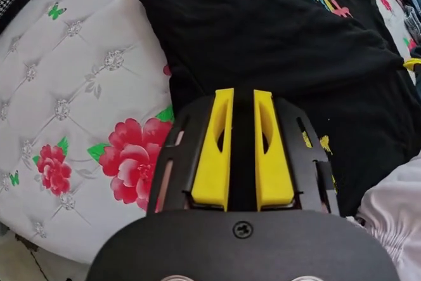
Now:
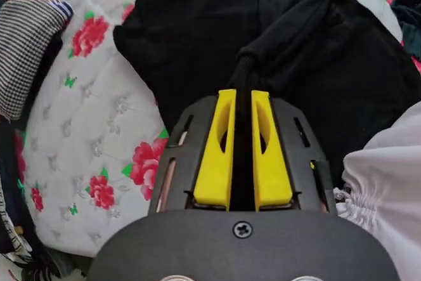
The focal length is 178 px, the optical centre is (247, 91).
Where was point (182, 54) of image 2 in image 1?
[219, 21]
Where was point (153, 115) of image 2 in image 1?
[157, 86]
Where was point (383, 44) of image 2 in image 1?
[403, 84]
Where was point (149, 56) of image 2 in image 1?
[175, 8]
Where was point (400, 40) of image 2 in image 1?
[414, 85]
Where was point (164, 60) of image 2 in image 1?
[194, 19]
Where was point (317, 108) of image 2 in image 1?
[348, 130]
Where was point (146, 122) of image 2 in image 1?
[144, 92]
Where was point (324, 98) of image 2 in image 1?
[355, 120]
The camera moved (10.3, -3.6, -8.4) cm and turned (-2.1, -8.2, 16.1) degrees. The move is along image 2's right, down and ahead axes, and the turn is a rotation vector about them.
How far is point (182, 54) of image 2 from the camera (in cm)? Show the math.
Same point in image 1: (219, 21)
Lens distortion: too large to triangulate
Depth ≈ 37.1 cm
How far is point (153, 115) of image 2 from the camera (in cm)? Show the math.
Same point in image 1: (157, 86)
Lens distortion: too large to triangulate
Depth ≈ 36.4 cm
